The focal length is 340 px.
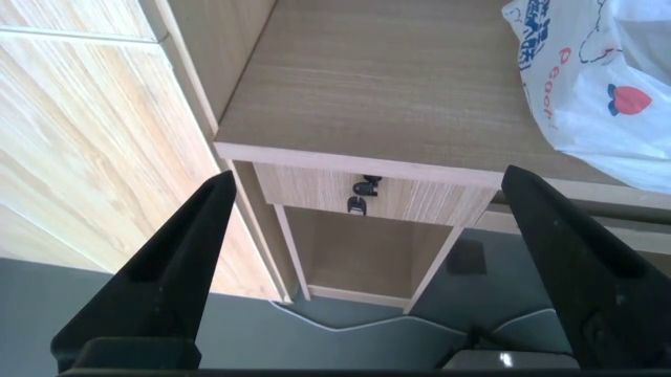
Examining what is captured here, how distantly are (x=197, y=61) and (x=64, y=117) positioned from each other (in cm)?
18.7

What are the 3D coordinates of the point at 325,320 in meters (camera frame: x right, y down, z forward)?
(-0.033, 0.359, 1.002)

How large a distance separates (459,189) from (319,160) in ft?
0.566

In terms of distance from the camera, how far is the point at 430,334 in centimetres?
98.1

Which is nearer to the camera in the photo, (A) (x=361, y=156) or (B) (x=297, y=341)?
(A) (x=361, y=156)

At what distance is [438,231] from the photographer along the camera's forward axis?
0.657m

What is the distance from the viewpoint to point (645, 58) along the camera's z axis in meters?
0.264

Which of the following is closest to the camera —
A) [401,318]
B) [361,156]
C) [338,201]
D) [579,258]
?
[579,258]

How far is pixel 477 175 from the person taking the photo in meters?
0.368

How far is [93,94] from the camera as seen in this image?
36.0cm

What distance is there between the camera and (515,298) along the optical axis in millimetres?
1038

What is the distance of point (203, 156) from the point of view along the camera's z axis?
0.424 metres

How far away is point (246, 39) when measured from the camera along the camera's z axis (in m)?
0.451

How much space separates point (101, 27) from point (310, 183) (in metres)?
0.261

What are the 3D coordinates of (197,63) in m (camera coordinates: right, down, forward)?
(-0.136, -0.127, 0.344)

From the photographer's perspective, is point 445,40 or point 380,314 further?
point 380,314

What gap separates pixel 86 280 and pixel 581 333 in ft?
4.261
